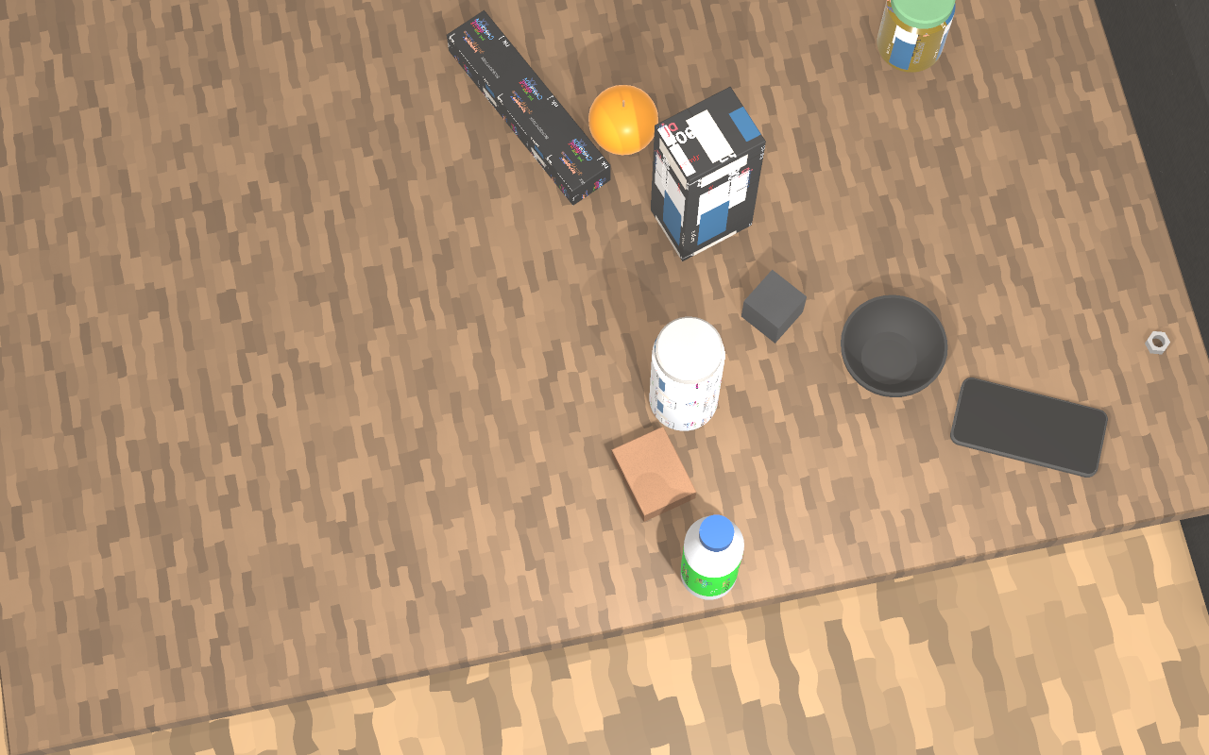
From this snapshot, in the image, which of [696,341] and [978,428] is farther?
[978,428]

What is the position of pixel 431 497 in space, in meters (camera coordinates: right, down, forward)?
(-0.163, 0.113, 1.972)

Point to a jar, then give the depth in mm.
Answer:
[686,373], 1851 mm

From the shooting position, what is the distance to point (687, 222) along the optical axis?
1.95 metres

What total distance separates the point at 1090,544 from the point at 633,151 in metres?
0.89

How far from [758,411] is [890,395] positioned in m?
0.13

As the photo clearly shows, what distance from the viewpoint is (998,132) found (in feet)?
6.86

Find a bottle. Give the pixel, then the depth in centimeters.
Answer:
(711,557), 182.3 centimeters

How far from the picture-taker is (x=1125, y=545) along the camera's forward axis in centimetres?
258.2

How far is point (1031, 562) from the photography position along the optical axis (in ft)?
8.45

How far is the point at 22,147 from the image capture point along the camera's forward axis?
208.7 centimetres

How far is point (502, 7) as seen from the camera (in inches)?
84.09

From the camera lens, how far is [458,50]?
2082 mm

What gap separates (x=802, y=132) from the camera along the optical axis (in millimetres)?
2091

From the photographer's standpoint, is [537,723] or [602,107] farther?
[537,723]

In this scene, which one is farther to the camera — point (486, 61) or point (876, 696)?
point (876, 696)

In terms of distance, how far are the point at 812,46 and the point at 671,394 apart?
0.45m

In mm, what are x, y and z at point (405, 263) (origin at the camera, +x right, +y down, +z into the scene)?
(-194, -111, 2047)

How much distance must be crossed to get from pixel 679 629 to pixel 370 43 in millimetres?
841
